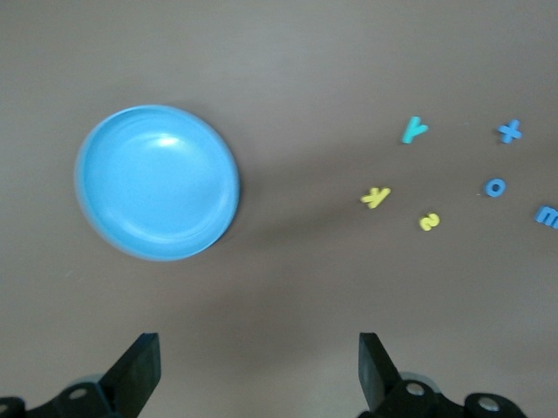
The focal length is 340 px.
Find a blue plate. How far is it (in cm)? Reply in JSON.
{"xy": [158, 187], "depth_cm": 44.1}
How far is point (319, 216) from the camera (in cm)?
46.5
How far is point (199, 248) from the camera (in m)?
0.450
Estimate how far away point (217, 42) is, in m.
0.400
